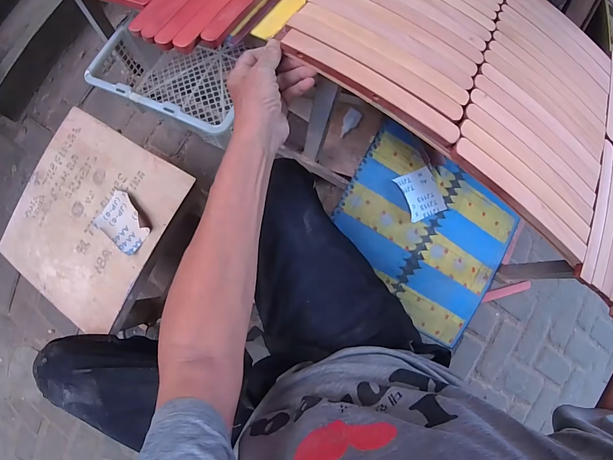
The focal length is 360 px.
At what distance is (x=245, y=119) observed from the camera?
1.148 ft

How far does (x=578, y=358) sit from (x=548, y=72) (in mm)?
1052

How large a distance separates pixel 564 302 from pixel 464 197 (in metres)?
0.62

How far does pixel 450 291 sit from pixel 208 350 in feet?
1.95

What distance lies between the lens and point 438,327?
0.74m

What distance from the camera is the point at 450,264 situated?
740mm

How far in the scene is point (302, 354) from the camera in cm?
47.2

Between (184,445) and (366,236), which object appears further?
(366,236)

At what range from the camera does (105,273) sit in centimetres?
54.4

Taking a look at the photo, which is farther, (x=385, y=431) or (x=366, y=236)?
(x=366, y=236)

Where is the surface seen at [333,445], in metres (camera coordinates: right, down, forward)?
(0.022, 0.169, 0.248)

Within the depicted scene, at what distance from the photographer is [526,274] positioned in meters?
0.67

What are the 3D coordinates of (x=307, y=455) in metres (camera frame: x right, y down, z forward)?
(0.002, 0.171, 0.236)

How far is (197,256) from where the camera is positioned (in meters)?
0.33

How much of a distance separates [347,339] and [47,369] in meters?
0.43

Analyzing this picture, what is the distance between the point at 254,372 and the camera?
0.48m

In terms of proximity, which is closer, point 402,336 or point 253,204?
point 253,204

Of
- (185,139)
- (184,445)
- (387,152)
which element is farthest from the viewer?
(185,139)

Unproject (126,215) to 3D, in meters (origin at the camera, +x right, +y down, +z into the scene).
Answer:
(-0.304, -0.027, 0.557)

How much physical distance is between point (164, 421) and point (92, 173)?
1.635ft

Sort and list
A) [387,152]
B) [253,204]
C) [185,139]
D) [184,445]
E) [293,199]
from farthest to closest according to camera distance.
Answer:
[185,139] → [387,152] → [293,199] → [253,204] → [184,445]

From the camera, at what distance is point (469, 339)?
0.93m

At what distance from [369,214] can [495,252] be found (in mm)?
309
